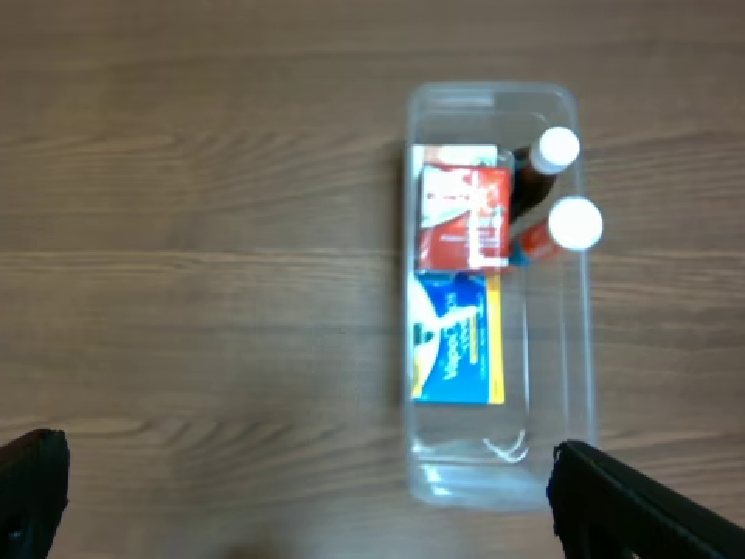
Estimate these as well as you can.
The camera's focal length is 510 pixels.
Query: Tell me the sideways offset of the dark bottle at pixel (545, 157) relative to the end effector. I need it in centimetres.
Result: 17.6 right
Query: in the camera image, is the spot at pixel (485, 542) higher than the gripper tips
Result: no
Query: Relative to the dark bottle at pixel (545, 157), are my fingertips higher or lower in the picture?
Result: lower
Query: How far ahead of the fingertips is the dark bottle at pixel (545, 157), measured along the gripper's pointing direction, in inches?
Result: 12.0
